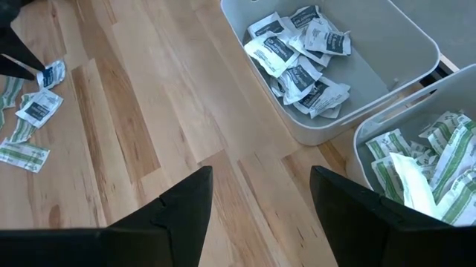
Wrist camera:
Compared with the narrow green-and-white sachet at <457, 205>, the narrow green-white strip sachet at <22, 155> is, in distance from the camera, farther.
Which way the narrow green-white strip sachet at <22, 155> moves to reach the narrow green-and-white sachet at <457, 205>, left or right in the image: right.
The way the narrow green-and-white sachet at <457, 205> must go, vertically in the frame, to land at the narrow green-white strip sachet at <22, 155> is up.
